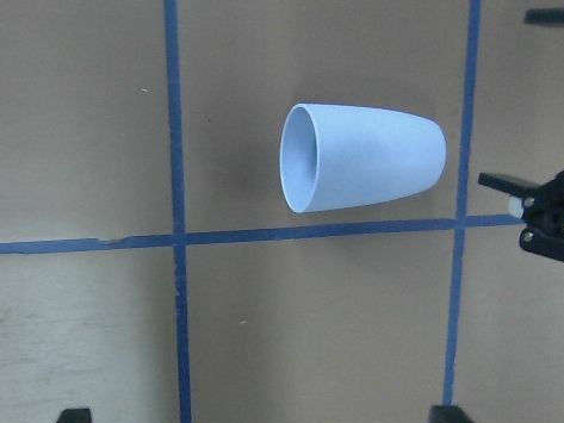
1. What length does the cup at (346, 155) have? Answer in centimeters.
12.8
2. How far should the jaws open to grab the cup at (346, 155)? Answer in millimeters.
69
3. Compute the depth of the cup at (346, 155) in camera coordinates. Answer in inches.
15.3
